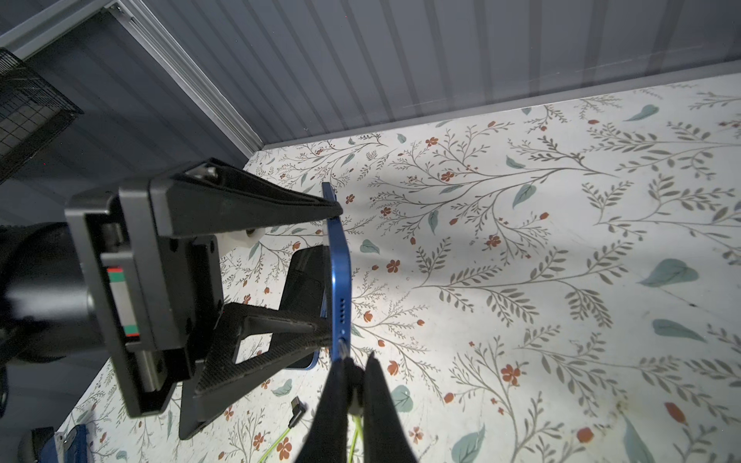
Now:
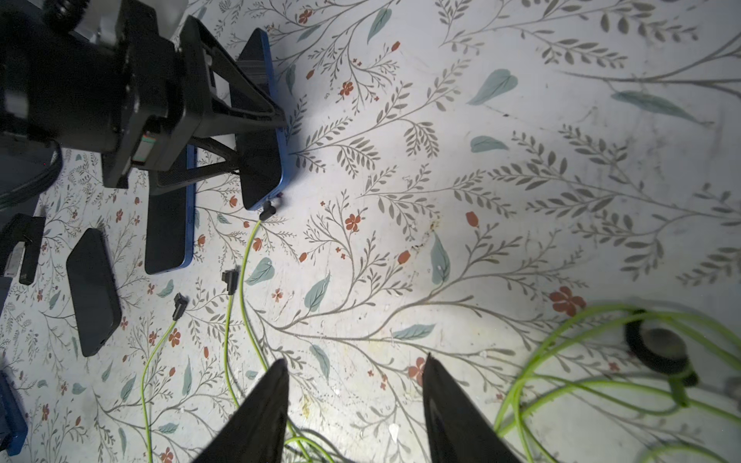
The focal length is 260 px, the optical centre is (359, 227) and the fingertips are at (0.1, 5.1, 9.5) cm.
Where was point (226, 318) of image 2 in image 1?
[350, 444]
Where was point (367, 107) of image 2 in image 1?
[518, 262]
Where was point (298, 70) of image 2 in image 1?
[441, 215]
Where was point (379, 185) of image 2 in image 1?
[541, 342]
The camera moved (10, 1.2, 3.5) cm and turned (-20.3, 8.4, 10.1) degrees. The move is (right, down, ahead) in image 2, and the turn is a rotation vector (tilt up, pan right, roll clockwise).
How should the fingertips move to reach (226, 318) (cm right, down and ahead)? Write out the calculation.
Same point in image 1: (350, 444)
Lens distortion: small
Without the rotation = (350, 444) rotated by (20.3, -8.4, -10.1) degrees = (341, 322)
Parallax in x = 341 - 226 = 115 px
Pixels from centre = 341 - 359 = -18 px
Depth = (focal length * move right - pixels from centre * move ahead) / parallax = (260 * 10 - (-18) * 3.5) / 115 = (2600 - (-63)) / 115 = 2663 / 115 = 23.2 cm
Right of the camera: about -11.9 cm
Down from the camera: about 7.5 cm
Offset = (right, down, depth) - fingertips = (-11.9, 7.5, 23.2) - (0.1, 5.1, 9.5) = (-12.0, 2.4, 13.7) cm
Between the fingers? no
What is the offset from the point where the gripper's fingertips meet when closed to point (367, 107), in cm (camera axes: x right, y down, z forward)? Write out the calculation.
Same point in image 1: (518, 262)
Lens distortion: small
Without the rotation = (518, 262) rotated by (20.3, -8.4, -10.1) degrees = (469, 145)
Parallax in x = 469 - 367 = 102 px
Pixels from centre = 469 - 359 = 110 px
Depth = (focal length * move right - pixels from centre * move ahead) / parallax = (260 * 10 - 110 * 3.5) / 102 = (2600 - 385) / 102 = 2215 / 102 = 21.7 cm
Right of the camera: about 0.7 cm
Down from the camera: about -9.4 cm
Offset = (right, down, depth) - fingertips = (0.7, -9.4, 21.7) - (0.1, 5.1, 9.5) = (0.6, -14.5, 12.2) cm
Between the fingers? no
